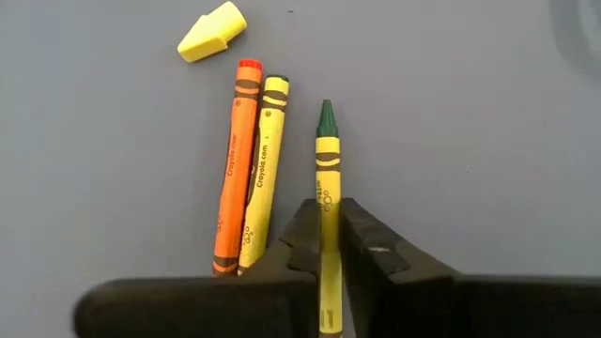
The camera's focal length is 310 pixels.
Input: the yellow crayon @ (x=261, y=163) relative to the jaws, all three axes please
(in cm)
Output: left 2.3 / up 2.1 / forward 0.1
Input: Tell the distance of the fingers tips to the yellow-green crayon @ (x=328, y=178). (in cm)
Output: 1.6
Input: How far would my fingertips travel in a straight line to get to the orange crayon @ (x=236, y=169), in cm?
Output: 3.7
